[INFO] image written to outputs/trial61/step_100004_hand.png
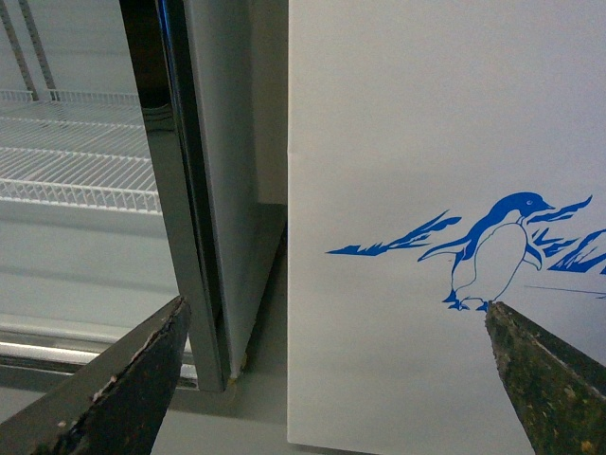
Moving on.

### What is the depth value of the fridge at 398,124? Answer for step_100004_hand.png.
About 26.2 centimeters

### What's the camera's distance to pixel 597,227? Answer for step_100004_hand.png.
About 28.5 centimeters

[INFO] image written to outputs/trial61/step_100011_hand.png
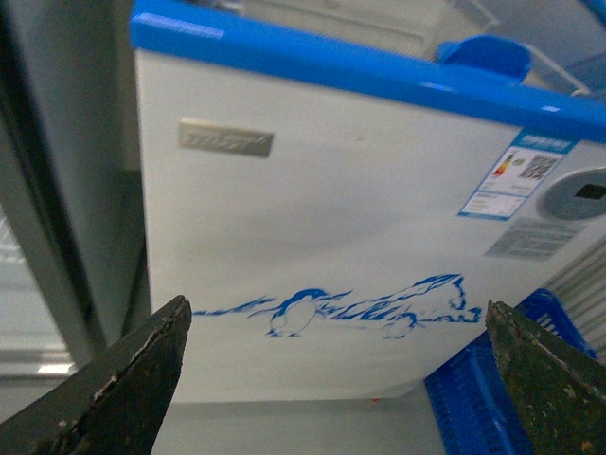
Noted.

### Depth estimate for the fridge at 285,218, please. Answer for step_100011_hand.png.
About 35.9 centimeters

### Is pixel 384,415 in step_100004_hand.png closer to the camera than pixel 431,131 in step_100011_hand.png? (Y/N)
N

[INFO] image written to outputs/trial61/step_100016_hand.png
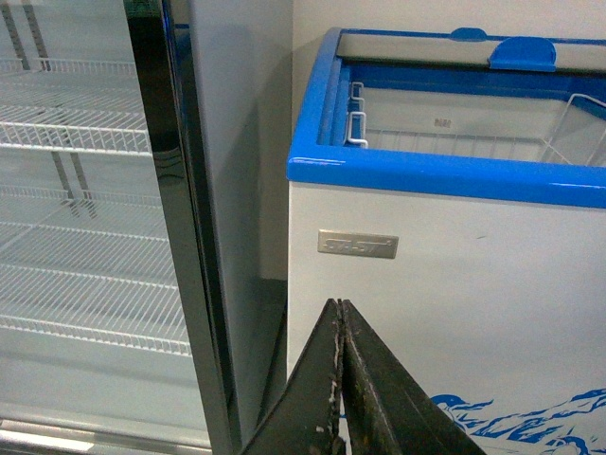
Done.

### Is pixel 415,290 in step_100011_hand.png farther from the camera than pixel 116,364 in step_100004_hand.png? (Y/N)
Y

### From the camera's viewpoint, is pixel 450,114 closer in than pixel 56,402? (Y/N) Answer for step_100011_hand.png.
N

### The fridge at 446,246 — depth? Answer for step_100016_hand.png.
About 33.3 centimeters

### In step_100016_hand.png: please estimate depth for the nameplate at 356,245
About 34.2 centimeters

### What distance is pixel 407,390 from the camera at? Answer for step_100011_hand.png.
About 84.2 centimeters

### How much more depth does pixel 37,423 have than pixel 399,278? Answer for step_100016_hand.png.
About 37.9 centimeters

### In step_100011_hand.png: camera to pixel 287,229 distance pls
About 37.0 centimeters

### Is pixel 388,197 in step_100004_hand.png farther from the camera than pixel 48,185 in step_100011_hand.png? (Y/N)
N

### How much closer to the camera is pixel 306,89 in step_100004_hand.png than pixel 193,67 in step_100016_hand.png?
5.7 centimeters

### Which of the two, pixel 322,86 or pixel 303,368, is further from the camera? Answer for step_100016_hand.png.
Pixel 322,86

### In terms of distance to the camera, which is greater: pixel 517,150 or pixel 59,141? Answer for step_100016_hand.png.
Pixel 517,150

